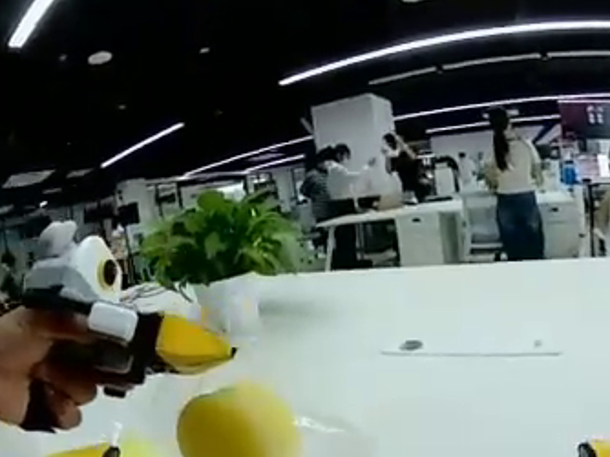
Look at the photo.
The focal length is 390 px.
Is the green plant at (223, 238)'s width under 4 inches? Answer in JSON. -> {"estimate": false}
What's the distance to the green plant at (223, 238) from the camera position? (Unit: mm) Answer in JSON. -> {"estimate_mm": 800}
